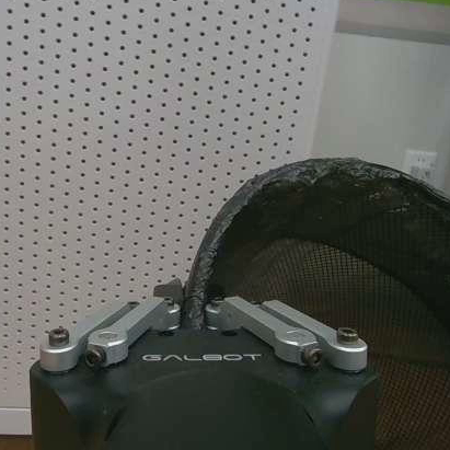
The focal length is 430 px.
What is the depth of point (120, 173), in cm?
50.7
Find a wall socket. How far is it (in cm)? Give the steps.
Pixel: (418, 162)
Endpoints: (403, 164), (434, 168)
Apparent span = sqrt((434 - 403)^2 + (168 - 164)^2) = 31 px
Actual span ≈ 8.0 cm
Distance = focal length * actual span / apparent span = 430 * 8.0 / 31 = 111.0 cm
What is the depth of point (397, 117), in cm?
107.0
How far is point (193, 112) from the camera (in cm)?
49.5
